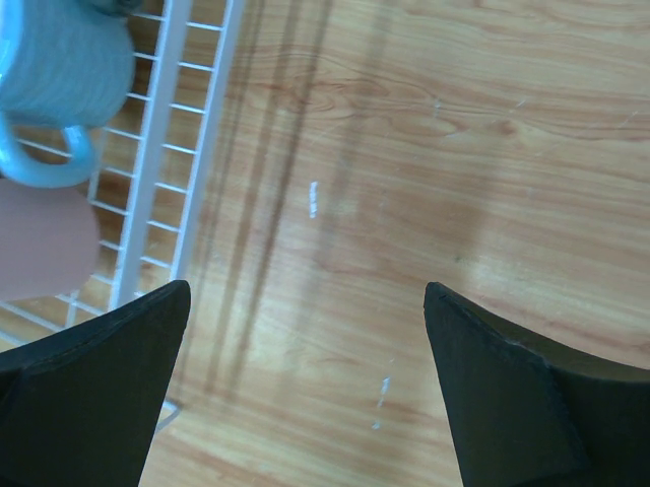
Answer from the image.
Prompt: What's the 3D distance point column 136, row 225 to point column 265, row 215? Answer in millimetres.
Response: 109 mm.

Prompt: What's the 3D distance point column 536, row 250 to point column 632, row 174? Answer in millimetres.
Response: 69 mm.

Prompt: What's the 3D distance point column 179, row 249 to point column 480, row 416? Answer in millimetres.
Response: 207 mm.

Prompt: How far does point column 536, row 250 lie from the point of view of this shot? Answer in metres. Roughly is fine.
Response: 0.25 m.

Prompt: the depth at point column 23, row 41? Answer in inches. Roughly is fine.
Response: 7 in.

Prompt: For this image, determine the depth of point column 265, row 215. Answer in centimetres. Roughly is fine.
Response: 30 cm.

